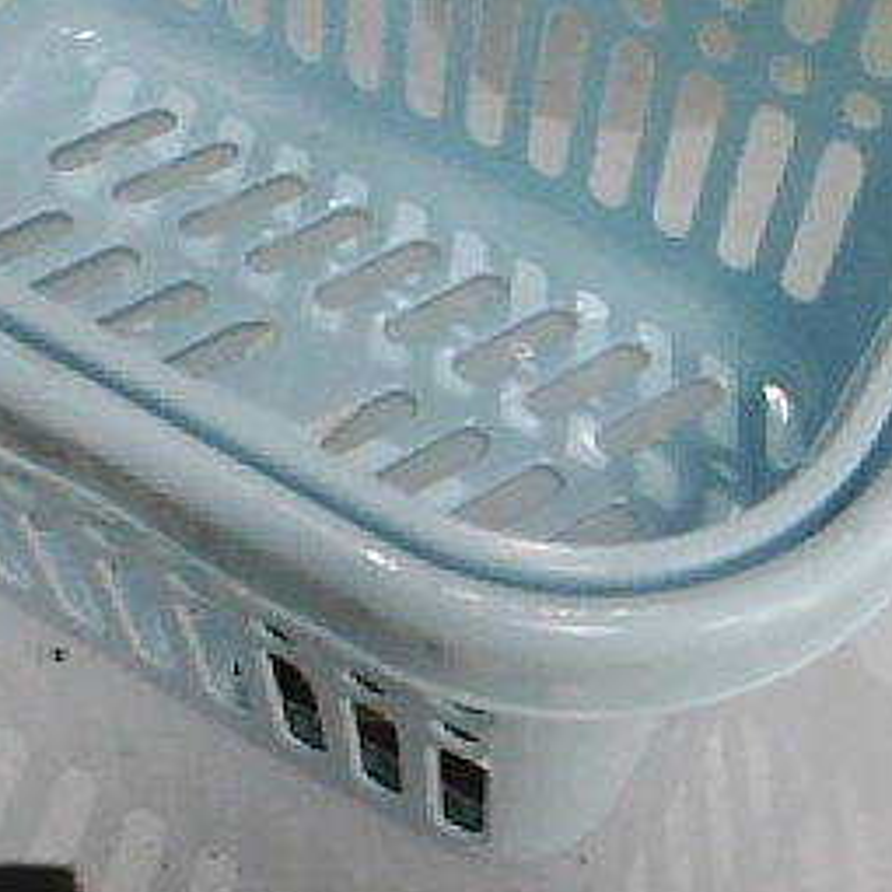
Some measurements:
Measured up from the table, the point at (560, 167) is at 0.029 m.
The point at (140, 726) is 0.000 m above the table.
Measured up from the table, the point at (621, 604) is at 0.187 m.
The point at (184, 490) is 0.181 m above the table.
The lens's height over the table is 0.378 m.
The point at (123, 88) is 0.000 m above the table.
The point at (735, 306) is 0.016 m above the table.
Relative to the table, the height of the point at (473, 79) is 0.045 m.
